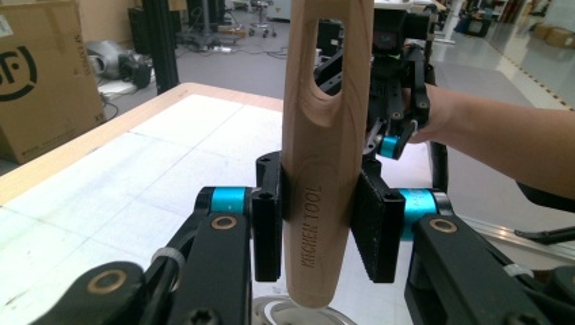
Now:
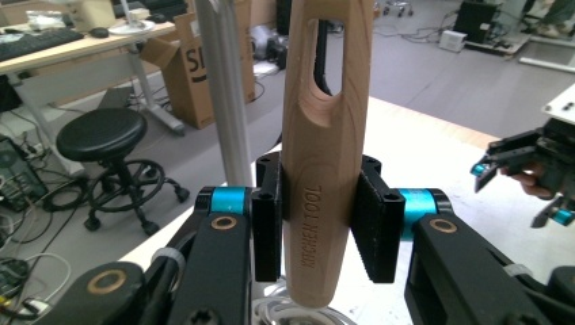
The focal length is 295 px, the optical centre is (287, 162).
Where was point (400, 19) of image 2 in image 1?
[265, 39]
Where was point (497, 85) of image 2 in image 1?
hidden
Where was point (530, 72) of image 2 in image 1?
hidden
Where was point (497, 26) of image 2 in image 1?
[344, 42]
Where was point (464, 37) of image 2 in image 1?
[320, 51]
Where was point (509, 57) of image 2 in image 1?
hidden
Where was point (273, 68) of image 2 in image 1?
[130, 87]
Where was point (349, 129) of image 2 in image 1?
moved
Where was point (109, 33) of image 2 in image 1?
out of view
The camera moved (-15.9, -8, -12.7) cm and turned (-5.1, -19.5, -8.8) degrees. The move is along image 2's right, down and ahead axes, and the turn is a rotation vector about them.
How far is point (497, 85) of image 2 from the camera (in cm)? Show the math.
Match in image 1: hidden, so can't triangulate
Depth by eye: about 226.7 cm
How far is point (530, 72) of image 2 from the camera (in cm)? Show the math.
Match in image 1: hidden, so can't triangulate
Depth by eye: about 244.3 cm
